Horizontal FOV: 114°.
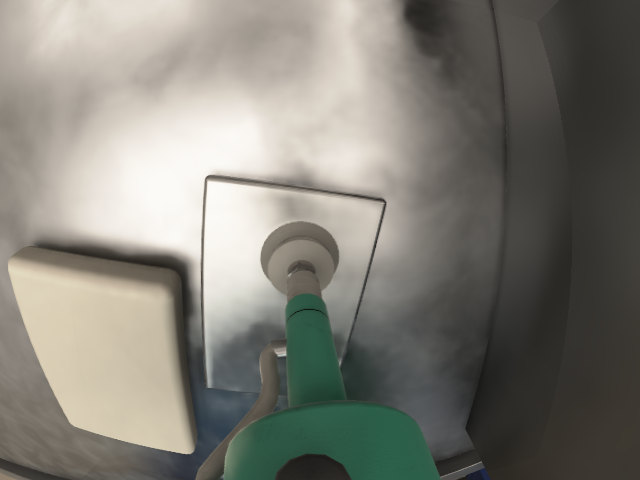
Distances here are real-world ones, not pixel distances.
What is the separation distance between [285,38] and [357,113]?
2.17 inches

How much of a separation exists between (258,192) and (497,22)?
0.576ft

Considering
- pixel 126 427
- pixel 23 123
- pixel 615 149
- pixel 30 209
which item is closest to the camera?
pixel 615 149

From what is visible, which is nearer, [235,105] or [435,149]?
[235,105]

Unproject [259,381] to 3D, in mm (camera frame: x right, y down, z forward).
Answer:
(-44, 103, 215)

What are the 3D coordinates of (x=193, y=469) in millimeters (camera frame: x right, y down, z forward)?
(-143, 260, 279)

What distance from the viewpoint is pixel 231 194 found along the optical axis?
161mm

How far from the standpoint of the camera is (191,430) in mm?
214

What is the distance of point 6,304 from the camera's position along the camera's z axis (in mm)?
177

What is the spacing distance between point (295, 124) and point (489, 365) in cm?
24.6

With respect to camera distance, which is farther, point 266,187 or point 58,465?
point 58,465

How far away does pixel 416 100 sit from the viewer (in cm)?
16.0

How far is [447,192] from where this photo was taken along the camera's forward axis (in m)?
0.183

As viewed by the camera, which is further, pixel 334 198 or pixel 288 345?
pixel 334 198

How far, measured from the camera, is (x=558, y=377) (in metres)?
0.146

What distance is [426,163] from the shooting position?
0.175 metres

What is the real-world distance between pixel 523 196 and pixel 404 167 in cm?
7.9

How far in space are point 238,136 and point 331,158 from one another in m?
0.051

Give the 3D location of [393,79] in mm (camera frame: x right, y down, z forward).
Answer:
(39, -86, 154)

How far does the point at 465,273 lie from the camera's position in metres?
0.208

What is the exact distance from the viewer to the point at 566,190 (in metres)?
0.130

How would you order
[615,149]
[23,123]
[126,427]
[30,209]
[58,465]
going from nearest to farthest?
[615,149], [23,123], [30,209], [126,427], [58,465]

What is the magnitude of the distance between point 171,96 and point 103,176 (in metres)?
0.063
